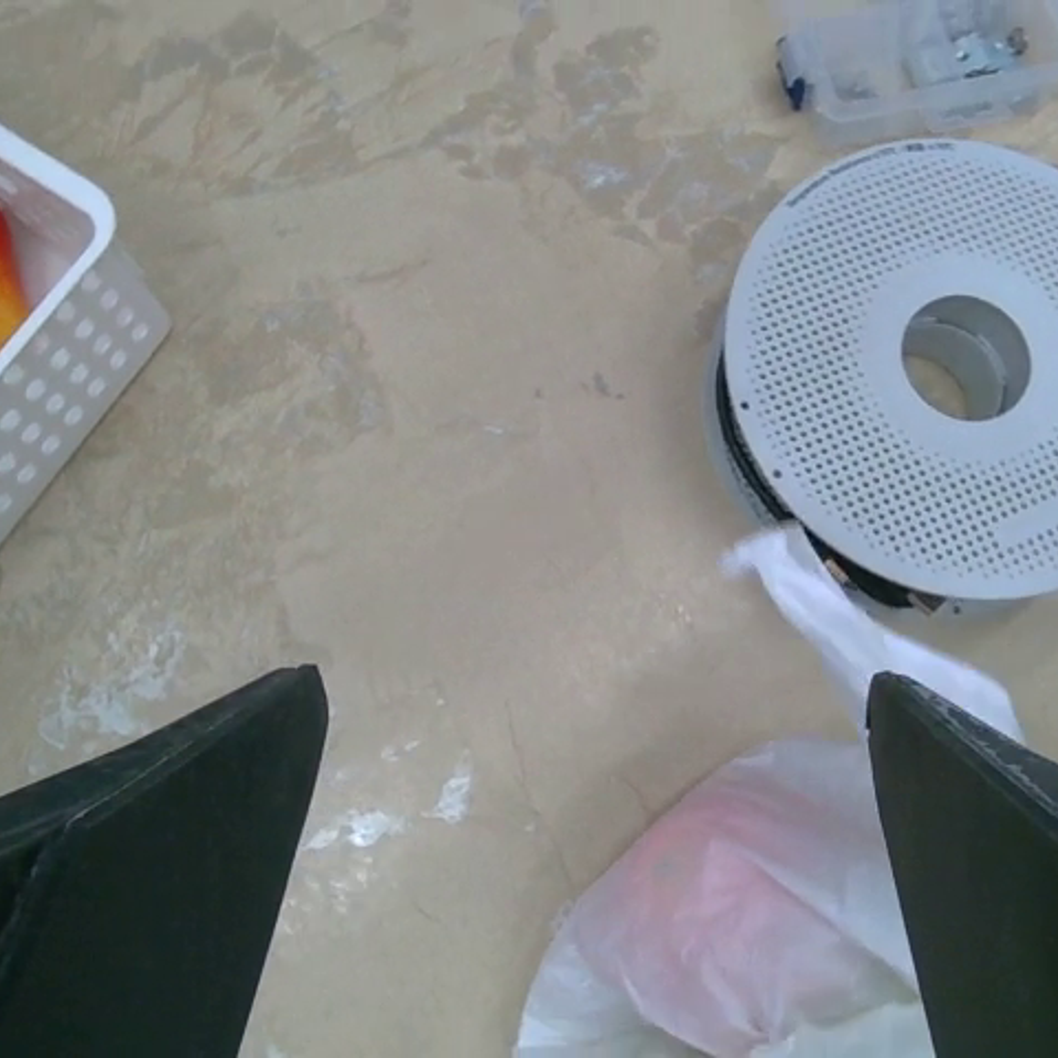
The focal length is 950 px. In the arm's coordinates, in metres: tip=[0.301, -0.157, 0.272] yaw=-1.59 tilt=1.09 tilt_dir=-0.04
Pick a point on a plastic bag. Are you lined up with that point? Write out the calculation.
Plastic bag: at (728, 948)
Spot straight below the gripper: (584, 744)
Error right in the image ≈ 0.045 m
Error up in the image ≈ -0.066 m
Image right, in the arm's axes = (cos(yaw), sin(yaw)) = (cos(-1.59), sin(-1.59)) = (-0.019, -1.000)
Image up, in the arm's axes = (-sin(yaw), cos(yaw)) = (1.000, -0.019)
Move = error right × image right + error up × image up = 0.045 × (-0.019, -1.000) + (-0.066) × (1.000, -0.019) = (-0.067, -0.044) m
New position = tip + move = (0.301, -0.157) + (-0.067, -0.044) = (0.234, -0.201) m
Length of the move = √((-0.067)² + (-0.044)²) = 0.080 m
Lined up (within 0.02 m)? 0.080 ≥ 0.02, so no
